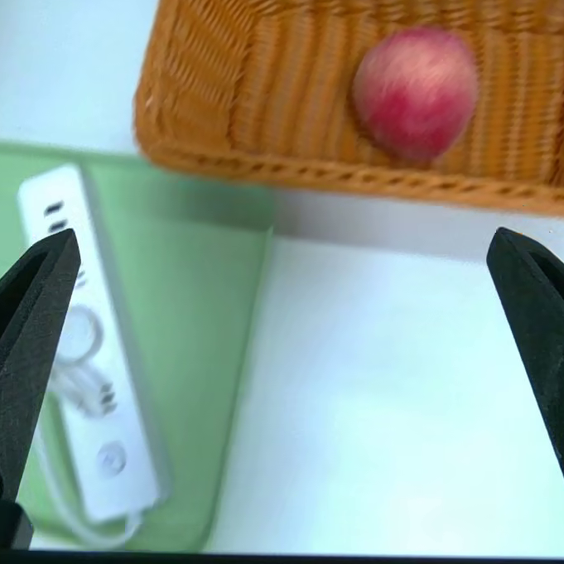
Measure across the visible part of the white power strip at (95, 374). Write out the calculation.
Actual size ≈ 23.6 cm
Endpoints: (46, 173), (129, 514)
Size in pixels = sqrt((129 - 46)^2 + (514 - 173)^2) = 351 px
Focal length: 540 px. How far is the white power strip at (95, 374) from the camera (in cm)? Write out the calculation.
Distance from the camera = focal length * actual size / size in pixels = 540 * 23.6 / 351 = 36.3 cm
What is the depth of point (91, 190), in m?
0.409
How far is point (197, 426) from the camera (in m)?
0.354
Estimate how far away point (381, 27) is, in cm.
39.1
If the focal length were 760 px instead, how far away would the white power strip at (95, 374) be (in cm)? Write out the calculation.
Distance from the camera = focal length * actual size / size in pixels = 760 * 23.6 / 351 = 51.1 cm
